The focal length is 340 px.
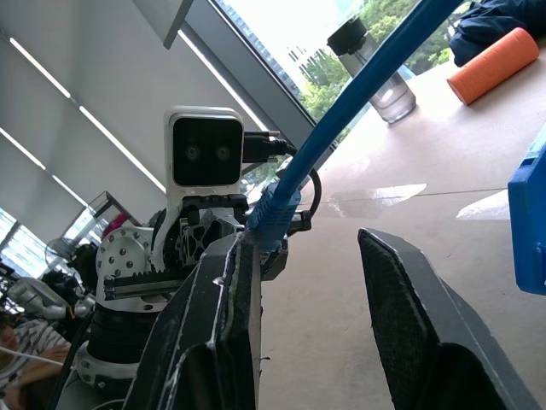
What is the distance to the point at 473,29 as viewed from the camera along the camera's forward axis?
0.522m

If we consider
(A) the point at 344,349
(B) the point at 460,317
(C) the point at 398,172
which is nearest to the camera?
(B) the point at 460,317

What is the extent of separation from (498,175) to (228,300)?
35.6 centimetres

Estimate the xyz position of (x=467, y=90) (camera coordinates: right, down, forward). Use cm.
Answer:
(29.0, -16.7, 48.7)

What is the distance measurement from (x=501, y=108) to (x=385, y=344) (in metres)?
0.467

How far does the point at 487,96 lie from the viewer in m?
0.478

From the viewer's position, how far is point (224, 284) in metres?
0.068

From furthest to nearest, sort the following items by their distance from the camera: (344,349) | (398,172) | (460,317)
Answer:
(398,172)
(344,349)
(460,317)

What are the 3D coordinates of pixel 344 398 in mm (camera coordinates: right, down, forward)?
(53, 135, 234)

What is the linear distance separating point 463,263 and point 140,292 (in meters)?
0.242

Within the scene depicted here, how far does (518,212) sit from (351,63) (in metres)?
0.540

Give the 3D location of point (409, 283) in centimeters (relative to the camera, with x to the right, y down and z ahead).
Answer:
(2.9, 1.6, 6.8)

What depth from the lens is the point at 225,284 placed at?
69mm

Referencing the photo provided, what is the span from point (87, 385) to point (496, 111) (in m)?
0.537

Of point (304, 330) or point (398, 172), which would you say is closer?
point (304, 330)

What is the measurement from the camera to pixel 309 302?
0.363 meters

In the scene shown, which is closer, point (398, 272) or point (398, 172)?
point (398, 272)

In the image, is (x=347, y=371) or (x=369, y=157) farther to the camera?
(x=369, y=157)

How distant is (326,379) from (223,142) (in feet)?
0.641

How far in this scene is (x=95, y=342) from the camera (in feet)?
0.868

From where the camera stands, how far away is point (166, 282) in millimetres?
176

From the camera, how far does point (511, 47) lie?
1.493 ft

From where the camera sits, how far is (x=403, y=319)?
0.226ft
